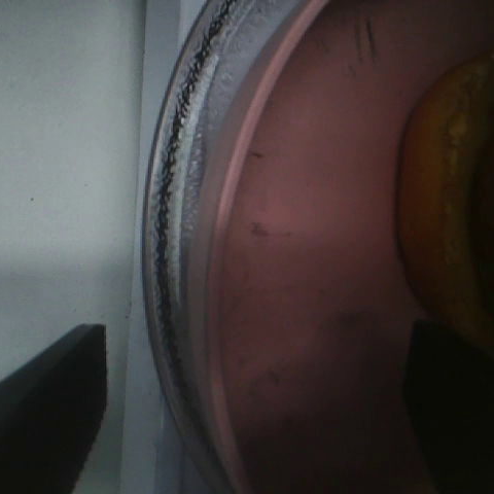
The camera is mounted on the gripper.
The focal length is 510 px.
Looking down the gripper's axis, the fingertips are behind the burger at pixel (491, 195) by 5.0 centimeters.
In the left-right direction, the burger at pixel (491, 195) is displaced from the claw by 7.3 centimeters right.
